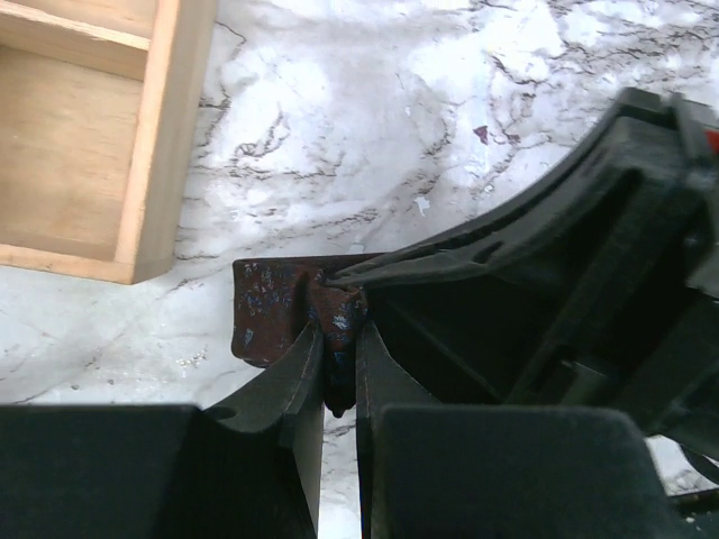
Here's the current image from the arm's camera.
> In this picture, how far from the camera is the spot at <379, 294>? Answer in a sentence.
The distance from the camera to the spot at <379, 294> is 0.146 metres.
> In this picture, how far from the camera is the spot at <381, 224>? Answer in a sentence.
The distance from the camera to the spot at <381, 224> is 0.210 metres.
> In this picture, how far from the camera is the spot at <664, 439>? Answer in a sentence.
The distance from the camera to the spot at <664, 439> is 0.256 metres.
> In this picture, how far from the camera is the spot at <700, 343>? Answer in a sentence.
The distance from the camera to the spot at <700, 343> is 0.086 metres.
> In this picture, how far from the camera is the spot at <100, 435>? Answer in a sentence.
The distance from the camera to the spot at <100, 435> is 0.032 metres.
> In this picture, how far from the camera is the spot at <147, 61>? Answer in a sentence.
The distance from the camera to the spot at <147, 61> is 0.137 metres.
